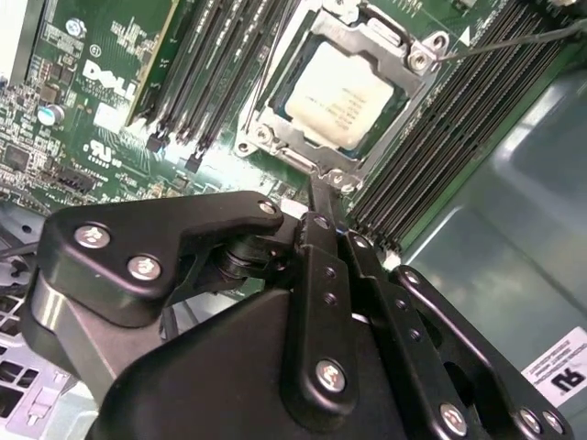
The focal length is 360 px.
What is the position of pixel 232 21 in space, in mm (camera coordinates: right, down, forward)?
(-27, -91, 166)

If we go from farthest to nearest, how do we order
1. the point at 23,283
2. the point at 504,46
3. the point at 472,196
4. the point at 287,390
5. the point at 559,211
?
the point at 23,283
the point at 472,196
the point at 504,46
the point at 559,211
the point at 287,390

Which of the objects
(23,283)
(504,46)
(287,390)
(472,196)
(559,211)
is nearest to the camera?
(287,390)

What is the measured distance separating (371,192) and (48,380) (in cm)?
21.2

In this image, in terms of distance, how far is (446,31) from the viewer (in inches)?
6.82

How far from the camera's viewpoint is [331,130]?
18.6 centimetres

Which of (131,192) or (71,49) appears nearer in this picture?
(71,49)

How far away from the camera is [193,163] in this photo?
0.180 meters

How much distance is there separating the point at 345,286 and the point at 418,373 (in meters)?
0.026

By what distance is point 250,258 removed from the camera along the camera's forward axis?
110 mm

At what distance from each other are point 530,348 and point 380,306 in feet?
0.283

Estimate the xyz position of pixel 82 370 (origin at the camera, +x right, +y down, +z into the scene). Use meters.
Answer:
(-0.039, 0.028, 0.066)

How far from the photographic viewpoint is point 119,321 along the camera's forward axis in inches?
2.62

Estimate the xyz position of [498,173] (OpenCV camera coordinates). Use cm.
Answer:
(11.2, -2.4, 19.5)

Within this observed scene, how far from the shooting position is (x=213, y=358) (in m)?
0.063

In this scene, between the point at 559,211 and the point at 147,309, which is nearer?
the point at 147,309

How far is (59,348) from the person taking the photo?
0.246ft

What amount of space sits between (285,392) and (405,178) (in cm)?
16.7

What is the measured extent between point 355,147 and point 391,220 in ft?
0.176

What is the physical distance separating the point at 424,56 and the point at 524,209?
0.286 feet

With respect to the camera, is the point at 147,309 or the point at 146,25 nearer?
the point at 147,309

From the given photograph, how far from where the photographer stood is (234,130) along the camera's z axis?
19.2 cm

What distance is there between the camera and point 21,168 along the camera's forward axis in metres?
0.197
